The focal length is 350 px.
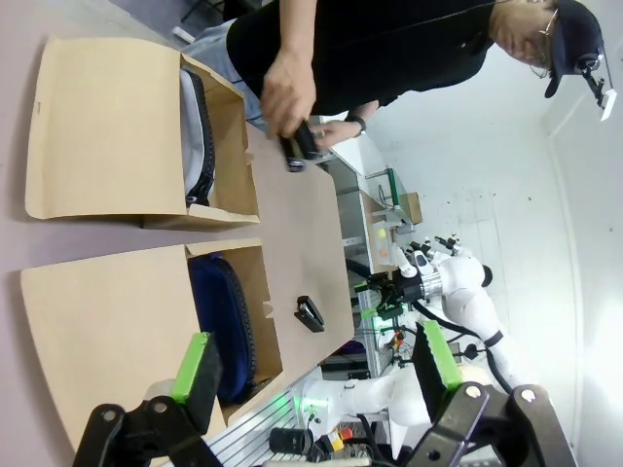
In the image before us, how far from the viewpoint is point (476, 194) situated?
291.3 cm

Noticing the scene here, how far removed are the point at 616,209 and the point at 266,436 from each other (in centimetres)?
272.3

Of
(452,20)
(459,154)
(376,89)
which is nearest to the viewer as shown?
(452,20)

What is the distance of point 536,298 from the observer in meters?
2.650

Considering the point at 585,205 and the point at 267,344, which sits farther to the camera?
the point at 585,205

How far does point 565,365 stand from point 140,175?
348.3cm

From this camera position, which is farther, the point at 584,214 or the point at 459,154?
the point at 459,154

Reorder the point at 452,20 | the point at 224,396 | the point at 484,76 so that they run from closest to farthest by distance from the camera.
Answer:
the point at 224,396
the point at 452,20
the point at 484,76

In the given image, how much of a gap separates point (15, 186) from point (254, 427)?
2.549 feet

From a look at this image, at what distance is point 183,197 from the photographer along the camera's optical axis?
0.408m

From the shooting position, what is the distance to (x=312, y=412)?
1044 mm

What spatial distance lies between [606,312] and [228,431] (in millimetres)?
2907

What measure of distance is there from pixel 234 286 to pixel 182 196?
0.149 m

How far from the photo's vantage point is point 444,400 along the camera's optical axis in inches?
3.77

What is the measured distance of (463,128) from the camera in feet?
9.639

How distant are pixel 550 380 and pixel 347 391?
8.764 feet

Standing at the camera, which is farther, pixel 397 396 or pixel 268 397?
pixel 397 396

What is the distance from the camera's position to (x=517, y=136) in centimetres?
278.8

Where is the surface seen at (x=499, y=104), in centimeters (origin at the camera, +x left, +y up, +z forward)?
(-160.7, 114.4, 256.5)

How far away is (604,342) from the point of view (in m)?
2.069

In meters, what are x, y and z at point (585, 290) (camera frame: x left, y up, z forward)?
(-2.375, -0.448, 2.382)

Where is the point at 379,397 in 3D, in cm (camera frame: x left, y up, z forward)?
(-20.5, -48.0, 98.2)

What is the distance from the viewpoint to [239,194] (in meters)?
0.594
